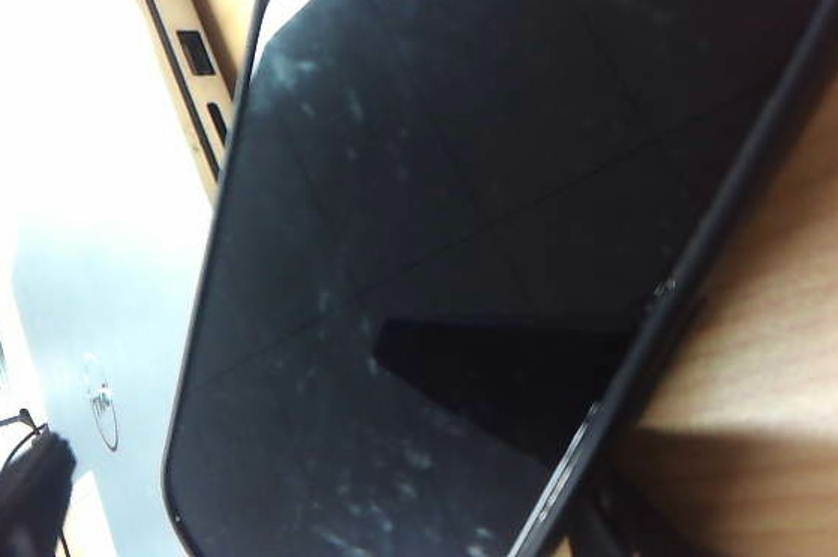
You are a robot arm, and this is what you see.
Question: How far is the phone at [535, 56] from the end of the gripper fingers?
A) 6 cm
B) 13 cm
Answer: A)

